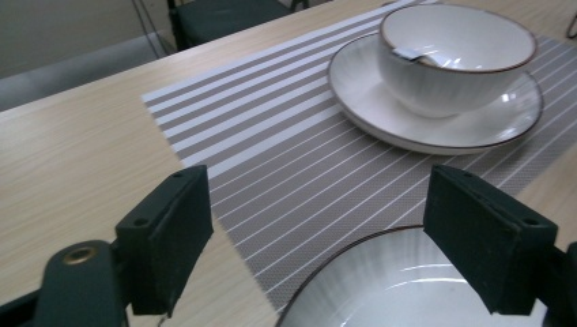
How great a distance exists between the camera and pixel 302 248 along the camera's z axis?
0.198 metres

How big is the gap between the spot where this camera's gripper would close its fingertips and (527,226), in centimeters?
6.6

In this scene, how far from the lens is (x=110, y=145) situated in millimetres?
269

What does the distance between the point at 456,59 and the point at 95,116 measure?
35.6cm

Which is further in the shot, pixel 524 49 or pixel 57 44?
pixel 57 44

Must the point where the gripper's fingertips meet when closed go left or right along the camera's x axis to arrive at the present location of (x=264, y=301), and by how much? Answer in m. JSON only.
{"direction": "left", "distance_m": 0.024}

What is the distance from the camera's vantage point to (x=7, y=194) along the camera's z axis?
9.33 inches

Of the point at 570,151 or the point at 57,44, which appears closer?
the point at 570,151

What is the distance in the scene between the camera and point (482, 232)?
73 millimetres

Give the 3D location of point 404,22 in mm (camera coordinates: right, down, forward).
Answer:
(106, -128, 268)

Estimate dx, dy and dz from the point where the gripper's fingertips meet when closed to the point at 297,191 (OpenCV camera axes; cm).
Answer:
(-0.3, 1.4, 11.5)

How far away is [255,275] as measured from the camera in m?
0.187

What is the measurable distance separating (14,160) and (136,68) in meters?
0.157

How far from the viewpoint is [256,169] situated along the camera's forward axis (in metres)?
0.244

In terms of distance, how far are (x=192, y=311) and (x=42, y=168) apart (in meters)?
0.194

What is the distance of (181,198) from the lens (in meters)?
0.075

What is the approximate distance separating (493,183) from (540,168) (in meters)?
0.047

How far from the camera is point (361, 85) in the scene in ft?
1.000

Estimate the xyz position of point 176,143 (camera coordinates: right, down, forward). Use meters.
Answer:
(-0.102, -0.018, 0.267)

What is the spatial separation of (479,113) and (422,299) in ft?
0.618

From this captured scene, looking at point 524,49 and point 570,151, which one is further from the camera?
point 570,151

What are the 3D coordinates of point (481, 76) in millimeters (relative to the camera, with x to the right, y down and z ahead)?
(130, -58, 198)

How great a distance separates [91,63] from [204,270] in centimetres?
188.3

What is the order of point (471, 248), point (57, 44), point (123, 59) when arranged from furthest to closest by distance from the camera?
point (123, 59)
point (57, 44)
point (471, 248)

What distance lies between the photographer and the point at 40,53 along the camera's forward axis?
1142mm

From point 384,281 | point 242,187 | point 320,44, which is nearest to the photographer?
point 384,281

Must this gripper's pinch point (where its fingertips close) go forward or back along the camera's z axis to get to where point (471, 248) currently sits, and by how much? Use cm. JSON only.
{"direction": "back", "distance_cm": 3.7}
